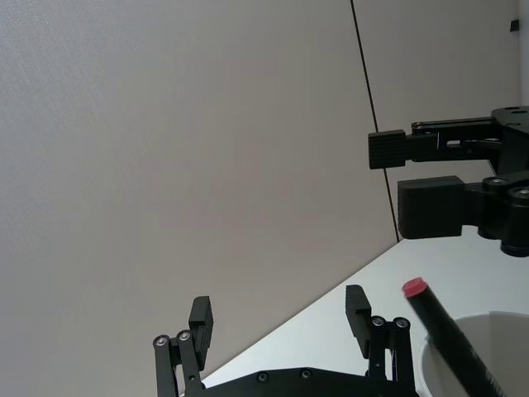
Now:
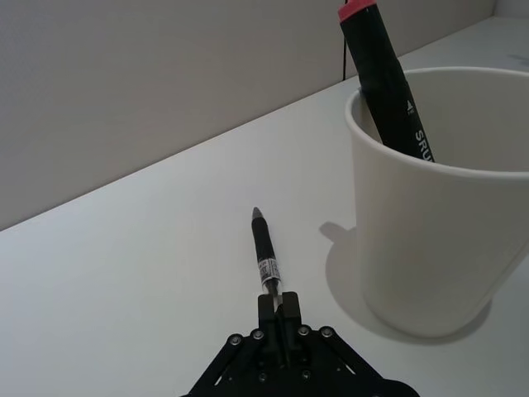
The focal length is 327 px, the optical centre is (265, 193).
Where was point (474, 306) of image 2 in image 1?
out of view
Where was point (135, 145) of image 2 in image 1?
[229, 338]
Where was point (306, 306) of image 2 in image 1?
out of view
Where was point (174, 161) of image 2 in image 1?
[262, 349]
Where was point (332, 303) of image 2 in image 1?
out of view
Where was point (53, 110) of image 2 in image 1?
[170, 324]
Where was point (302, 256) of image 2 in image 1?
out of view
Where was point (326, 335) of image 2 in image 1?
on the gripper
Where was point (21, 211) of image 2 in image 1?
out of view
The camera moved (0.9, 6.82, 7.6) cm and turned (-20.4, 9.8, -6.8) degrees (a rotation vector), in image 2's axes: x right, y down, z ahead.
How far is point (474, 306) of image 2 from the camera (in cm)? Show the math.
Same point in image 1: out of view, so can't triangulate
Depth ≈ 14.9 cm
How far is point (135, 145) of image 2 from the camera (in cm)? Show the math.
Same point in image 1: (229, 338)
Lens distortion: small
With the camera's turn undone = (229, 338) rotated by (20.4, -9.8, 6.8) degrees = (166, 208)
Parallax in y = 208 − 145 = 63 px
Pixels from centre = 208 − 193 = 15 px
Depth = (focal length × move down − pixels from centre × move ahead) / parallax = (327 × 6.82 − 15 × 7.6) / 63 = (2230.14 − 114) / 63 = 2116.14 / 63 = 33.6 cm
